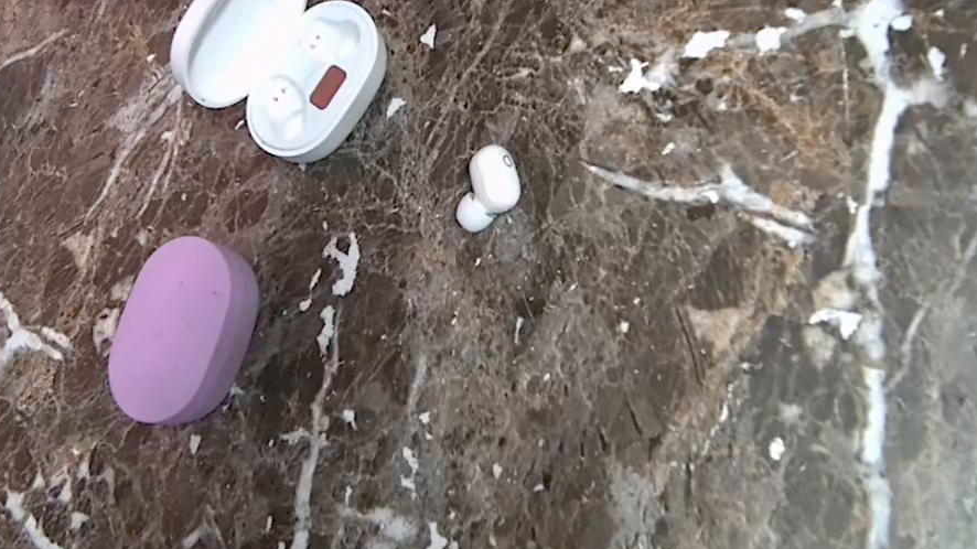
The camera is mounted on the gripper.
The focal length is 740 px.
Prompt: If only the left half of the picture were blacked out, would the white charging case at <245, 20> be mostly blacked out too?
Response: yes

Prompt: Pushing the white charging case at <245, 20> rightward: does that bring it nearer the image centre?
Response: yes

